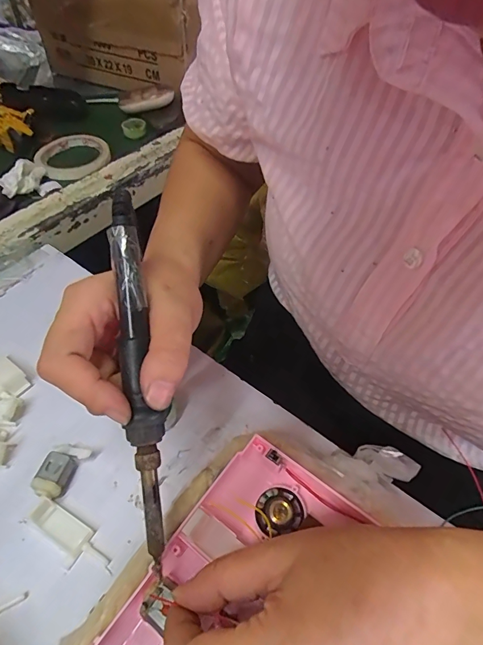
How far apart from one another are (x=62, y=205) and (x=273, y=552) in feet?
1.368

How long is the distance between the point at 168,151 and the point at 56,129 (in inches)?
6.81

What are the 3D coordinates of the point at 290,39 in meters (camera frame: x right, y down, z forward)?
(0.025, -0.146, 0.202)

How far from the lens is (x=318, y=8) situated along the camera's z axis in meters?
0.194

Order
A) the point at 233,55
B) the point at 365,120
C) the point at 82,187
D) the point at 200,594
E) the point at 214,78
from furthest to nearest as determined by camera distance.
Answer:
the point at 82,187 → the point at 214,78 → the point at 233,55 → the point at 365,120 → the point at 200,594

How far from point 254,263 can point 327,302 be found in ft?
1.273

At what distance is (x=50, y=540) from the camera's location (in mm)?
250

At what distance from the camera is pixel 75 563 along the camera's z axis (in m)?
0.242

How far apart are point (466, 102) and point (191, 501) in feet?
0.777

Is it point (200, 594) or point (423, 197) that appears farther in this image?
point (423, 197)

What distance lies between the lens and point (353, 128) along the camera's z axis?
0.202m

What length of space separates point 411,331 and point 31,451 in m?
0.275

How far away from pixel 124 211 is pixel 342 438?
34.1 cm

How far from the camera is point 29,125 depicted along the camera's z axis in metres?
0.538

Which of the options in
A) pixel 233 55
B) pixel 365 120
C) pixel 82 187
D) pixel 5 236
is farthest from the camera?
pixel 82 187

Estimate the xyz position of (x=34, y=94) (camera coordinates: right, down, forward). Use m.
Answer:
(-0.305, -0.337, 0.576)

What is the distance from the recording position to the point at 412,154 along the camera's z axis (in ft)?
0.651

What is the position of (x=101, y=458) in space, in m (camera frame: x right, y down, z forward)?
(-0.101, 0.099, 0.283)

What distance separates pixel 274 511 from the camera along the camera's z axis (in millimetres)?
227

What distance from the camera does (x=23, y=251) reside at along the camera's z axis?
1.331ft

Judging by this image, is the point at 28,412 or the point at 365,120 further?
the point at 28,412

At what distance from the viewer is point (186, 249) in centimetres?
27.6

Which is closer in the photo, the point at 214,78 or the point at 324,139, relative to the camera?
the point at 324,139
